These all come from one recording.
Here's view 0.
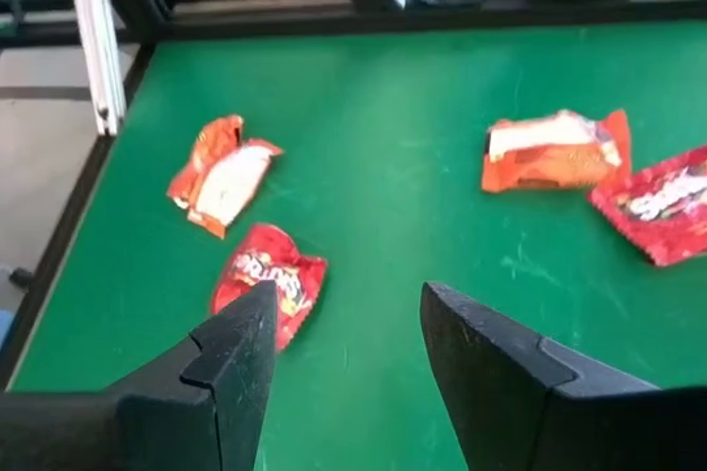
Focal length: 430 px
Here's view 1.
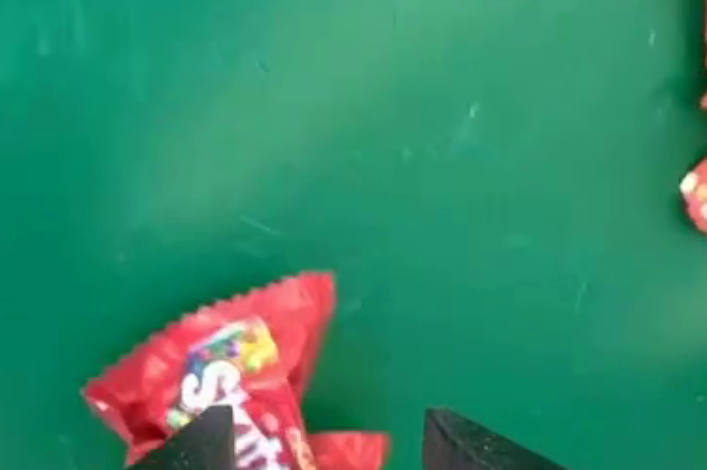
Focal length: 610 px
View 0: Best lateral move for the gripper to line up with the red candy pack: right.
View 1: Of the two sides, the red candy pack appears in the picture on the left.
